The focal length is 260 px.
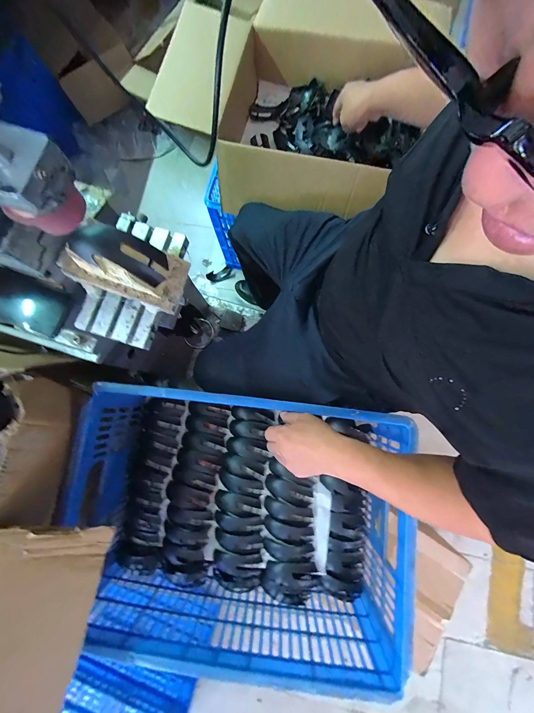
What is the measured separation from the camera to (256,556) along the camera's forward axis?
60.7 cm

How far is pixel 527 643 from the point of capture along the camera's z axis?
941mm

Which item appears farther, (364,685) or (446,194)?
(364,685)

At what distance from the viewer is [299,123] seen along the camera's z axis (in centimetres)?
74.7

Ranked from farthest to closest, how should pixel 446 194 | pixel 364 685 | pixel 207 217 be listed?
pixel 207 217 > pixel 364 685 > pixel 446 194

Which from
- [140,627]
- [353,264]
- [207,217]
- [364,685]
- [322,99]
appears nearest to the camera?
[353,264]

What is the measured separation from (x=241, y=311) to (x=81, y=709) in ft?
3.76

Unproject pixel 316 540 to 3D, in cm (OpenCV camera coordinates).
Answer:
(11.5, 42.9, 61.4)

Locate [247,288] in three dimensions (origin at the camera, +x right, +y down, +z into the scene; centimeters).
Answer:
(-9.0, -31.2, 119.9)

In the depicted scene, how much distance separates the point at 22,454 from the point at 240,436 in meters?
0.42

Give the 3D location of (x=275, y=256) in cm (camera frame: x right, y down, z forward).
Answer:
(2.0, -23.9, 62.8)

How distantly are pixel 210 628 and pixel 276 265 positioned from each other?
77.1cm

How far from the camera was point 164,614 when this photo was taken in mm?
542

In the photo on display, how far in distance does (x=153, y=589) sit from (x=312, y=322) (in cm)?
69.9

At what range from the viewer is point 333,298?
452 mm

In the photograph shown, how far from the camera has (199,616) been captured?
547 millimetres

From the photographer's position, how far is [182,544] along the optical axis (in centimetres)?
62.6

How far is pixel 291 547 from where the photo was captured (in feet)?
1.98

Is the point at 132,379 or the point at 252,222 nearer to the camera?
the point at 252,222

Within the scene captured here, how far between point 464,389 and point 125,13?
7.765 feet

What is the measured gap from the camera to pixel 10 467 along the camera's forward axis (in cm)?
39.8

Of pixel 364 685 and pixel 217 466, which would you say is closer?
pixel 364 685

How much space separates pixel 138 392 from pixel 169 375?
48.1cm
